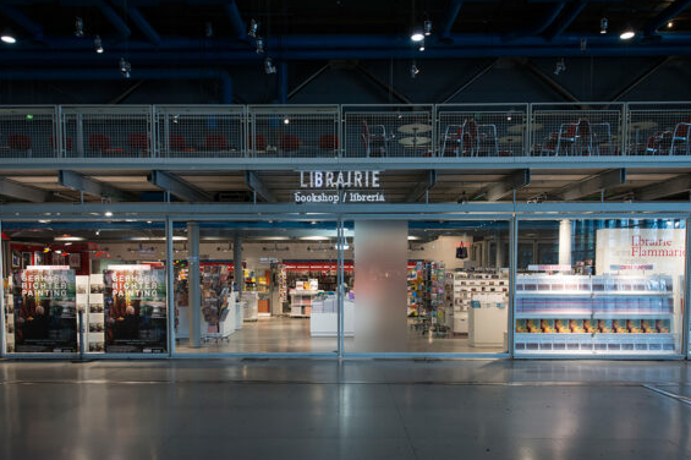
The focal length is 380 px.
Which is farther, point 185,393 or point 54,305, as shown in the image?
point 54,305

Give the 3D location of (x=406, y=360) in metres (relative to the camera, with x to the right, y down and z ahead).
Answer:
(1.29, 2.76, 8.13)

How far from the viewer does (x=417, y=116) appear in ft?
43.1

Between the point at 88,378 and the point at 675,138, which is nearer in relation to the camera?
the point at 88,378

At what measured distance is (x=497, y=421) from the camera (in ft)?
16.7

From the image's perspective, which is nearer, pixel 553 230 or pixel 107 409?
pixel 107 409

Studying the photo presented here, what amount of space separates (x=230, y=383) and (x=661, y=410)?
656cm

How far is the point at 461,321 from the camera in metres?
11.8

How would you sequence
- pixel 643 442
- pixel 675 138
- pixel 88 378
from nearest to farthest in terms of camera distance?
pixel 643 442 → pixel 88 378 → pixel 675 138

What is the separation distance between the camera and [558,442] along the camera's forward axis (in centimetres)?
453

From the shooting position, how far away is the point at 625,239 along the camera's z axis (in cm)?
844

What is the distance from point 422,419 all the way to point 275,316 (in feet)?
38.5

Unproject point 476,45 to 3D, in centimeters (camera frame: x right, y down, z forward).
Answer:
(465, -655, 1382)

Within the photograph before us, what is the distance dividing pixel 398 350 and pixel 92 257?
7231 millimetres

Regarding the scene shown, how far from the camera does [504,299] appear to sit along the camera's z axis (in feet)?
34.0

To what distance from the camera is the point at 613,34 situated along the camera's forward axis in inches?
539

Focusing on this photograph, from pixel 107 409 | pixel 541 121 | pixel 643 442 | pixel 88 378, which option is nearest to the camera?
pixel 643 442

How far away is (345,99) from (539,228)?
9745 mm

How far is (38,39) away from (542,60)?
18.2 m

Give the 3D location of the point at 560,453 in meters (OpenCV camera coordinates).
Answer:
(2.39, 2.48, 4.28)

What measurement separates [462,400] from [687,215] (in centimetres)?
639

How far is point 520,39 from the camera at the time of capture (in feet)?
43.9

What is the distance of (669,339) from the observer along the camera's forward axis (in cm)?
840
